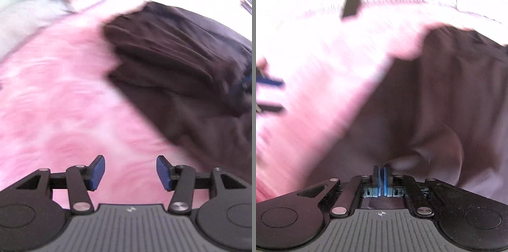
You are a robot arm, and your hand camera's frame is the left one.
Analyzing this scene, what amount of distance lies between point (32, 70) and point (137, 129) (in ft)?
1.007

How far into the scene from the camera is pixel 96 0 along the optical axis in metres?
0.480

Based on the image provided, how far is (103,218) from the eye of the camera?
0.184 feet

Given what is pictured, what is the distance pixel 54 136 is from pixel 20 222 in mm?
245

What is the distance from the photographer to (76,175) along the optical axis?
9.0cm

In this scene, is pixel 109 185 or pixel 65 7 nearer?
pixel 109 185

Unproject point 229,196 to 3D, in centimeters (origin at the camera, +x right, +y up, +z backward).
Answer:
(4.7, -3.3, -6.0)

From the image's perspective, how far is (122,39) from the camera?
332mm

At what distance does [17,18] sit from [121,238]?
0.584 m

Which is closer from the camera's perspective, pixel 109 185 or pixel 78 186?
pixel 78 186

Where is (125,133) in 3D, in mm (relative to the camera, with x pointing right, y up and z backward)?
(0, -12, -273)

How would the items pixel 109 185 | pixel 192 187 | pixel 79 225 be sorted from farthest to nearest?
1. pixel 109 185
2. pixel 192 187
3. pixel 79 225

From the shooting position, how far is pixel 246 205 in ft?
0.169

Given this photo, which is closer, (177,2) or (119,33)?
(119,33)

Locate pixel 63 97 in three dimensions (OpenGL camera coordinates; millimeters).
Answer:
(-127, 57, -315)

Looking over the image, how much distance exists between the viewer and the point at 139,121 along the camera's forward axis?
28.3 centimetres

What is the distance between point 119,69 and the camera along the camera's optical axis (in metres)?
0.331

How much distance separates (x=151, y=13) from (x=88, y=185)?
17.95 inches

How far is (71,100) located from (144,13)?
308mm

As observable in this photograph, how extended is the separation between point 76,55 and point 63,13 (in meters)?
0.254

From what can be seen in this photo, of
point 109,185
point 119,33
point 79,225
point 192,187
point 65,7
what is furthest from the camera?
point 65,7

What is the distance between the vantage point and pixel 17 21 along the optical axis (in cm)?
35.5

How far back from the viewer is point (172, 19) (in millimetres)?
369
